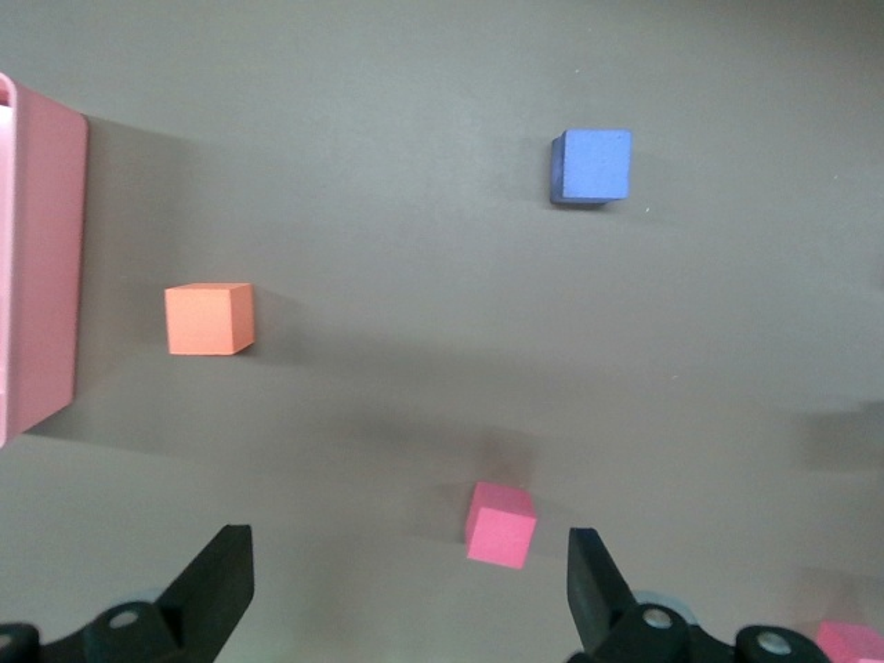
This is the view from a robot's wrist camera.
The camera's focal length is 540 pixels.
How far should the jaws open to grab the blue block? (in centimeters)
Answer:
7.0 cm
From where this photo was taken, how far away is the blue block? (in centimeters)
Answer:
47.5 cm
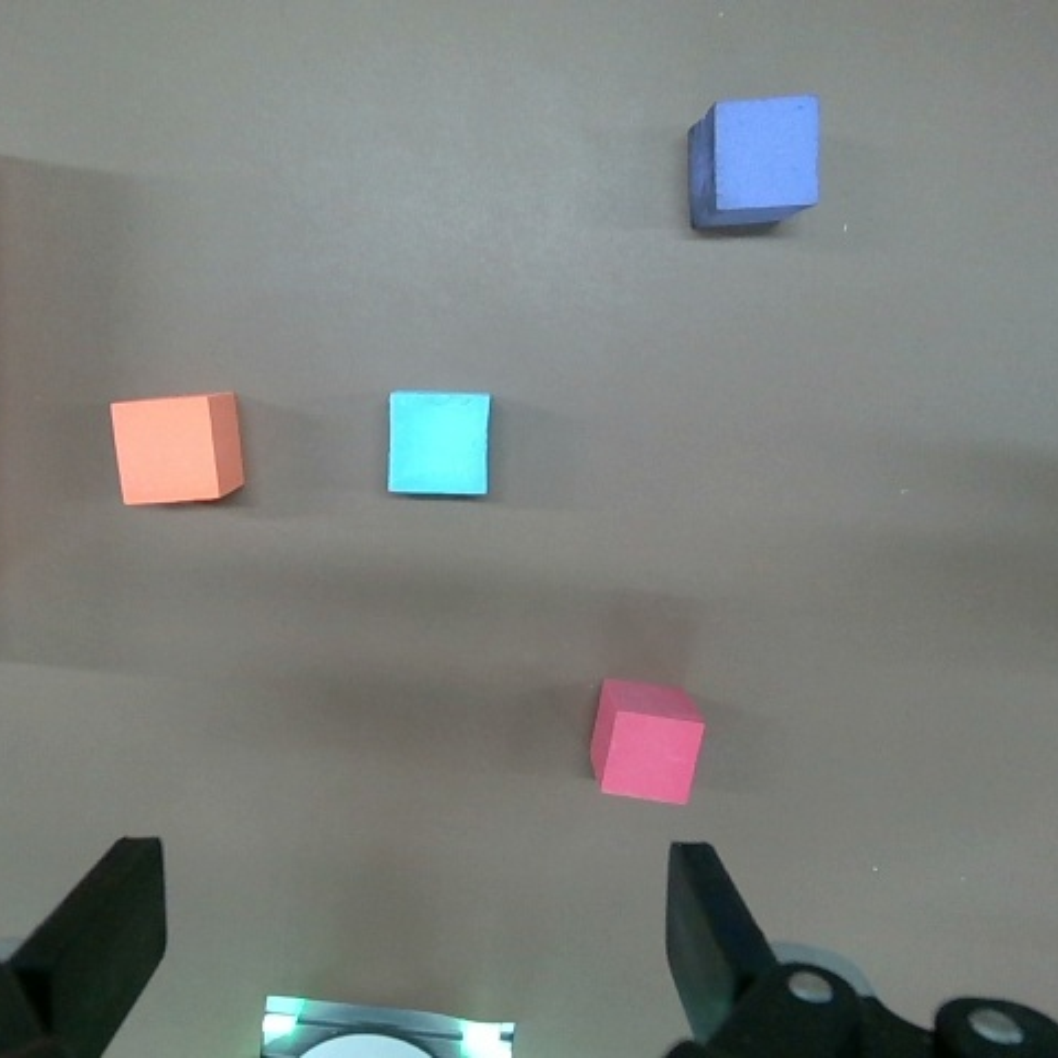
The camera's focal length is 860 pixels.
From where this photo was taken, how far away is the blue block seen at (754, 153)? (in centimeters)
Answer:
48.3 cm
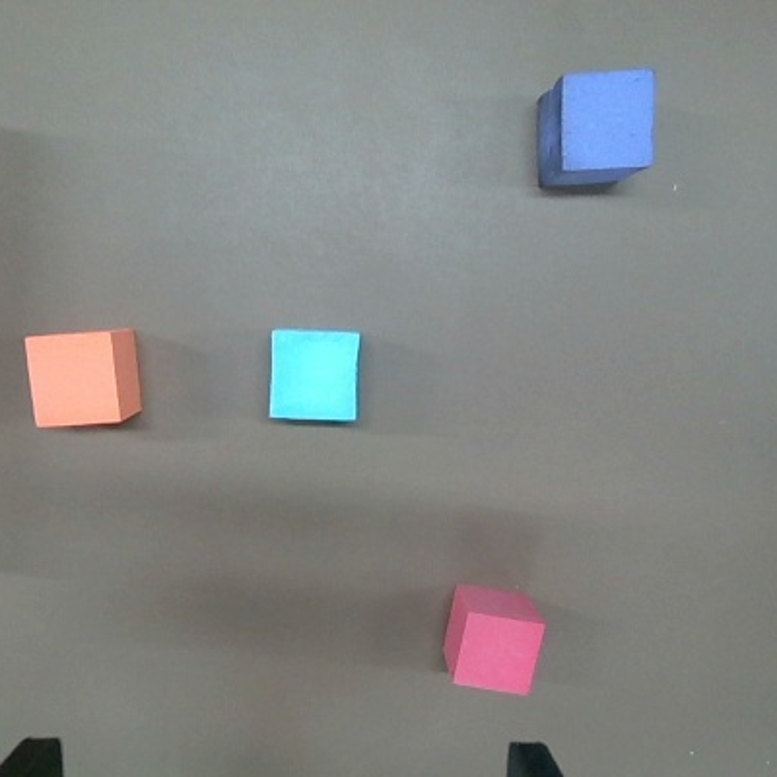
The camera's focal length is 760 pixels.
From where this photo was taken, how far away is the blue block seen at (595, 117)? (in centimeters)
Answer:
48.0 cm
